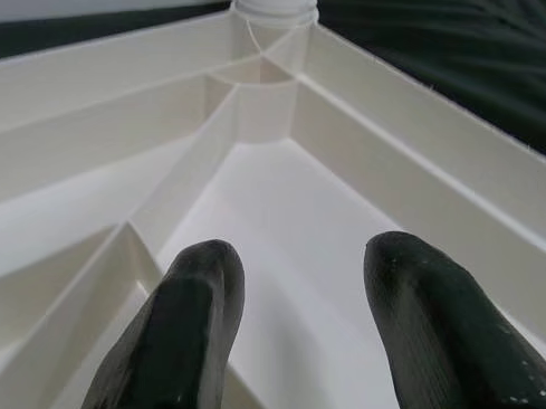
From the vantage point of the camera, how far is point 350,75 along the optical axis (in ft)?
0.88

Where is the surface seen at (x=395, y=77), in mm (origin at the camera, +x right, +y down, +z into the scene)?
(67, -69, 252)

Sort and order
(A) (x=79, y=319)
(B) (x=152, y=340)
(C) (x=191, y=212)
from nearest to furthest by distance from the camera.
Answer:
1. (B) (x=152, y=340)
2. (A) (x=79, y=319)
3. (C) (x=191, y=212)

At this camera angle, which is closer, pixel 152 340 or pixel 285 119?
pixel 152 340

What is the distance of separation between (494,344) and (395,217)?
0.18 meters

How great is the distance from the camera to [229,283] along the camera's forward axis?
8.2cm

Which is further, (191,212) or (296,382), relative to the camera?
(191,212)

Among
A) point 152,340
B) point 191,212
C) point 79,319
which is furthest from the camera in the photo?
point 191,212

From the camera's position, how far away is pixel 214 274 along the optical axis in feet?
0.25

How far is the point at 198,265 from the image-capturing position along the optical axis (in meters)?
0.08

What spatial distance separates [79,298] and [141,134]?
4.55 inches

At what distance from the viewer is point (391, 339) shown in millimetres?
84

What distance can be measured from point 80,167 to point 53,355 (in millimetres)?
110

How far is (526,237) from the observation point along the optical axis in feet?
0.65

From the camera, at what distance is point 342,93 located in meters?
0.27

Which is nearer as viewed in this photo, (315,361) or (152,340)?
(152,340)

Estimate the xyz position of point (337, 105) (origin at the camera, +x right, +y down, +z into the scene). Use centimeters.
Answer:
(3.5, -5.4, 25.2)

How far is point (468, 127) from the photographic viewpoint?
225mm

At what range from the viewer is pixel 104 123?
22.2 centimetres

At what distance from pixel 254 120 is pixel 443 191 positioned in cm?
11.1

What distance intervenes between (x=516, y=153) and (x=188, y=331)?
0.20 m

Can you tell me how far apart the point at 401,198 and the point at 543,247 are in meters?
0.07

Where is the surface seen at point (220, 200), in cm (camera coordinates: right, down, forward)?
(-2.6, -0.2, 22.9)
